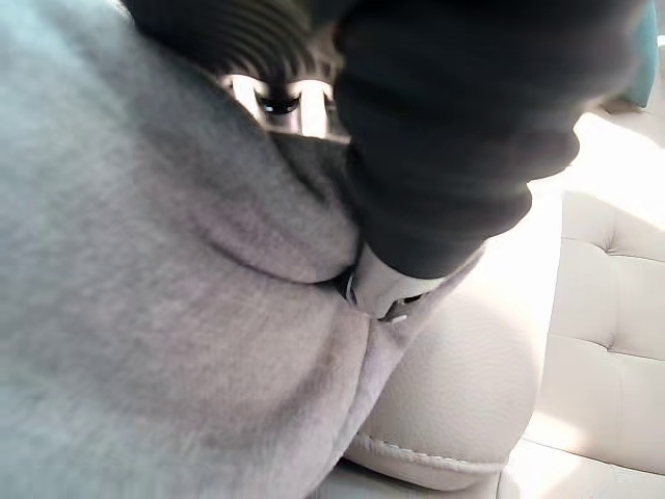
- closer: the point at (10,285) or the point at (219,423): The point at (10,285).
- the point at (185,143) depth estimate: 7 cm.
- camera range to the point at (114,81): 6 cm.
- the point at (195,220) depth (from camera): 7 cm.
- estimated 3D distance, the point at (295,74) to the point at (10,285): 7 cm.
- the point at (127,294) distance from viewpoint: 6 cm.
